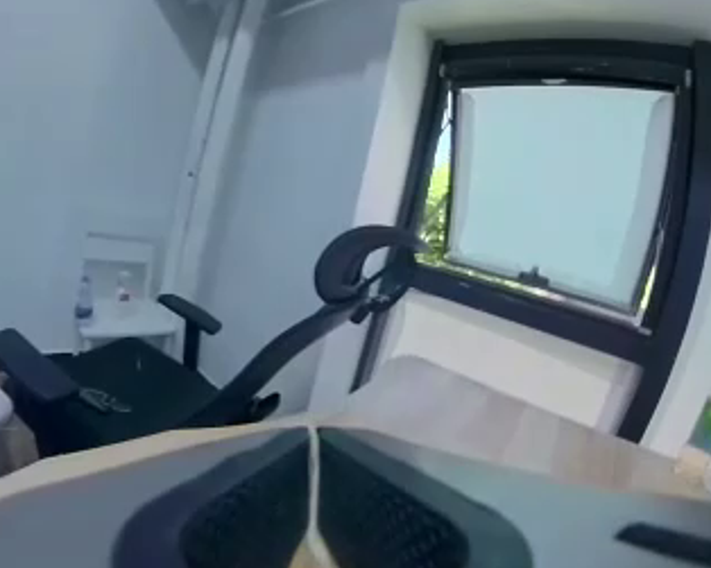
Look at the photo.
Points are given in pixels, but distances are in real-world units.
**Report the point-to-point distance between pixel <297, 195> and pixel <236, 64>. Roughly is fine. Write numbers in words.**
twenty-four inches

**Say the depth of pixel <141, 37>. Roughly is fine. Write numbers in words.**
forty-six inches

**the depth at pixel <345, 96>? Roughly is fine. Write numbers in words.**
forty-three inches

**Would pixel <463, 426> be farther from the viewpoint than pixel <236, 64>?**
nope

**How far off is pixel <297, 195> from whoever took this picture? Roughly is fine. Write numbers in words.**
forty-eight inches

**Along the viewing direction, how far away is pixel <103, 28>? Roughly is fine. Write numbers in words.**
forty inches

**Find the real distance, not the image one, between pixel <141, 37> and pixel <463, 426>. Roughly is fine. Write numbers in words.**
seventy-five inches

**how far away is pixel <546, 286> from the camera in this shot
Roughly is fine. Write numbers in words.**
fifty inches

